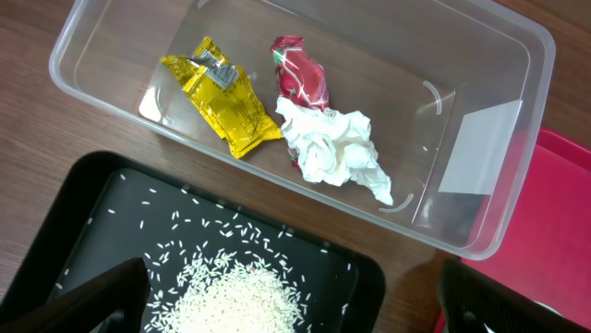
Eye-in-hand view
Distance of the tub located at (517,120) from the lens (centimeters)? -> 22.7 centimeters.
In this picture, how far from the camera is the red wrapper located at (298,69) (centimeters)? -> 25.9 centimeters.
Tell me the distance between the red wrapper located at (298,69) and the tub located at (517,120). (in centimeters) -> 17.7 centimeters.
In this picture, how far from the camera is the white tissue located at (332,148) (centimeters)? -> 24.5 centimeters.
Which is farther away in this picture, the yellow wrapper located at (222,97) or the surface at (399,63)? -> The surface at (399,63).
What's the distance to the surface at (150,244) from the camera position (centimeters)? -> 26.6 centimeters.
